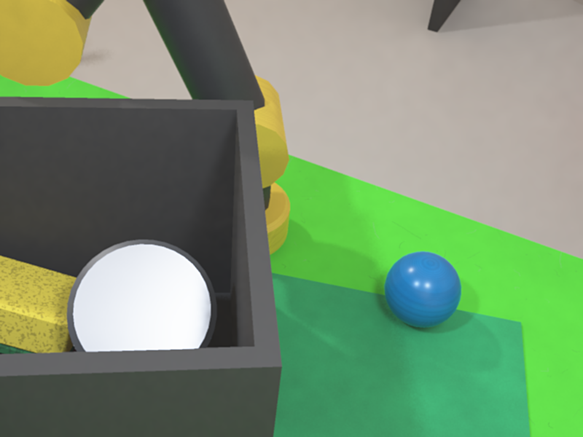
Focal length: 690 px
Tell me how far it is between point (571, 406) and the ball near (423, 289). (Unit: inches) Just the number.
5.2
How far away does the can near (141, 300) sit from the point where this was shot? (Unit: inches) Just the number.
15.6
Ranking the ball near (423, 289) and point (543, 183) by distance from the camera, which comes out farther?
point (543, 183)
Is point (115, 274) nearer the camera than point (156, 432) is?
nope
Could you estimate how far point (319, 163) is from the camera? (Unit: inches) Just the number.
71.1
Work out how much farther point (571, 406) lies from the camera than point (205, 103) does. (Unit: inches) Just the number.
2.5
